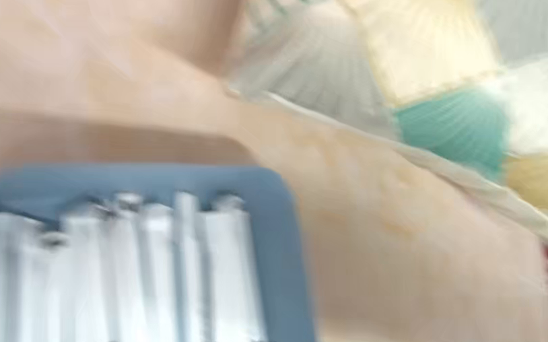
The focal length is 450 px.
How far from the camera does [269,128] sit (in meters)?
0.341

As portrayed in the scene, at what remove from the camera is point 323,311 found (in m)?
0.343

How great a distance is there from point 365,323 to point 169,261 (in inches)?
7.29

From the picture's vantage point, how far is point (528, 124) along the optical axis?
0.328 meters

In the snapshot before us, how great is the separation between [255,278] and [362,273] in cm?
12.0

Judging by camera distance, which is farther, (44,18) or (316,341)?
(316,341)

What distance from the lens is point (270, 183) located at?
0.937 feet

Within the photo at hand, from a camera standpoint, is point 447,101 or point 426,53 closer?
point 426,53

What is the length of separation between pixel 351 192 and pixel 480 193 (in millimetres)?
104

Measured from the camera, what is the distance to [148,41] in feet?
0.891

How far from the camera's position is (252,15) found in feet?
0.744

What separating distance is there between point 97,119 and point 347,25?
0.138 m

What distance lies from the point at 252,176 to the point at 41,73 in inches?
5.31

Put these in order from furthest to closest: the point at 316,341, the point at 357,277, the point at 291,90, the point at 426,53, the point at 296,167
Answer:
the point at 357,277 → the point at 296,167 → the point at 316,341 → the point at 426,53 → the point at 291,90

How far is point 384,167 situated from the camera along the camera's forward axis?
447 millimetres

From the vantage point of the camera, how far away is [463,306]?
497 mm

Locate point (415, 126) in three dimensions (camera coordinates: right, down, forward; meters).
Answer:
(0.079, -0.026, 0.285)

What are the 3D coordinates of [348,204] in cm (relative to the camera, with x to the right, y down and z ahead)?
(5.6, 2.3, 39.3)

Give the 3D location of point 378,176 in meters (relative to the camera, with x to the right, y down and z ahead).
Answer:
(0.087, 0.002, 0.434)

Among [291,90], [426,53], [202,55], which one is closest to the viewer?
[291,90]

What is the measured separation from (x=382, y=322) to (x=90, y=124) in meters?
0.274

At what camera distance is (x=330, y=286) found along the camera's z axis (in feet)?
1.165

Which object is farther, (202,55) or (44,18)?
(202,55)
